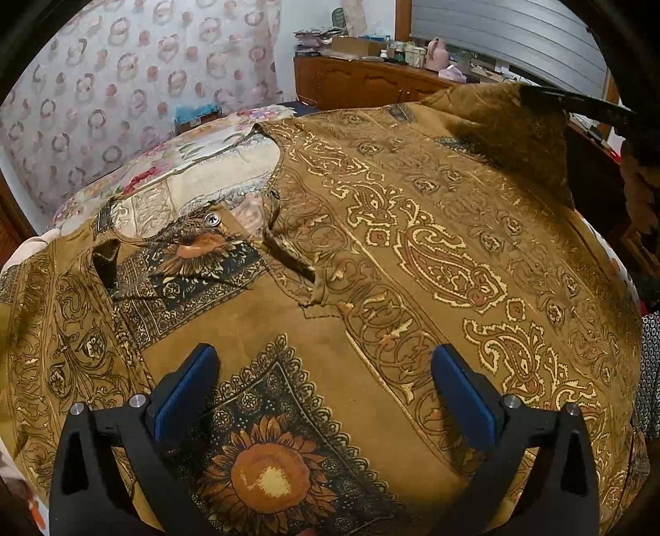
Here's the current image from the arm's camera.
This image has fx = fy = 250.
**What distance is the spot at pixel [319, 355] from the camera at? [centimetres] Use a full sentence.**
Along the camera's viewing axis, the spot at pixel [319, 355] is 10.4 cm out.

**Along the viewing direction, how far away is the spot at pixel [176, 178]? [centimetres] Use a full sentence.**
From where the picture was taken, the spot at pixel [176, 178] is about 20.1 cm away.

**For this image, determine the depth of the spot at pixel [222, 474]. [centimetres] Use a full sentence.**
The camera is separated from the spot at pixel [222, 474] by 7.7 cm.

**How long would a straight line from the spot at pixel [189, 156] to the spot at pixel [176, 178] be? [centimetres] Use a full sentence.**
The distance from the spot at pixel [189, 156] to the spot at pixel [176, 178] is 81.3 cm.

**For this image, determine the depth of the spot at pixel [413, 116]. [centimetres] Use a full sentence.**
The distance between the lens and the spot at pixel [413, 116] is 28.0 cm.

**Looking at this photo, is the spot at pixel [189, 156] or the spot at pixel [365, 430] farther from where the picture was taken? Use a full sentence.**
Of the spot at pixel [189, 156] and the spot at pixel [365, 430], the one with the larger depth is the spot at pixel [189, 156].

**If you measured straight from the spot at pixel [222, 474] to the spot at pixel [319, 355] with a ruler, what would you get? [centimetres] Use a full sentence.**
Between the spot at pixel [222, 474] and the spot at pixel [319, 355], the distance is 7.1 cm.

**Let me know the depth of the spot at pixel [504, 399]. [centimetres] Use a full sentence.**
From the viewpoint of this photo, the spot at pixel [504, 399] is 6.0 cm away.

